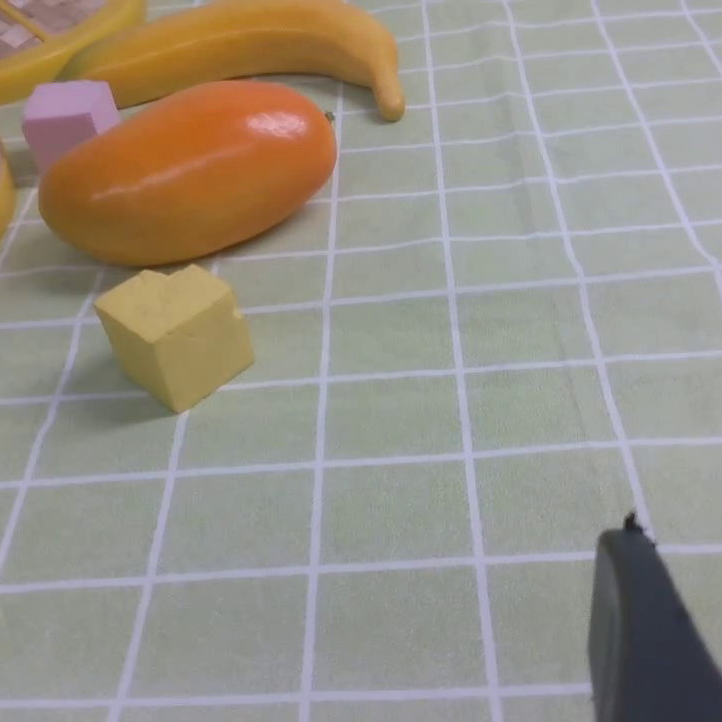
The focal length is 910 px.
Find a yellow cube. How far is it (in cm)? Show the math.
Location: (173, 322)
Edge pixels: (143, 271), (213, 392)
Apparent span = sqrt((213 - 143)^2 + (392 - 271)^2) = 140 px
True span: about 5.0 cm
Depth = focal length * true span / apparent span = 910 * 5.0 / 140 = 32.5 cm
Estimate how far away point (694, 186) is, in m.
0.39
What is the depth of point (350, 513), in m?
0.28
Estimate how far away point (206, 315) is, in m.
0.31
